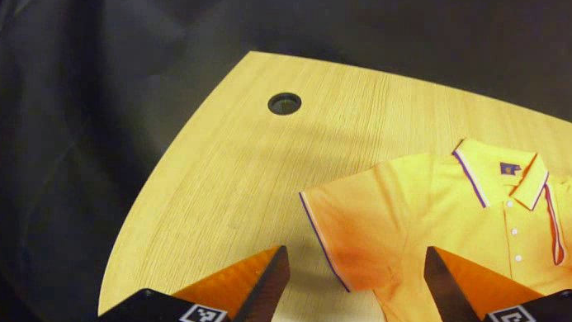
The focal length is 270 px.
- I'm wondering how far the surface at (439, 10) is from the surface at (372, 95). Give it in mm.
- 198 mm
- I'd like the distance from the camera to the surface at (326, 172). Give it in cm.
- 33.2 cm
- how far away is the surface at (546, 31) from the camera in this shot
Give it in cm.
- 20.4 cm
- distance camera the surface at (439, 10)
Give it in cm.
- 27.9 cm
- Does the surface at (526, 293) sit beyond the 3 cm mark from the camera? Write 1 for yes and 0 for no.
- 1
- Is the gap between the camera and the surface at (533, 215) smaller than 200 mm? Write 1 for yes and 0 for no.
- 0
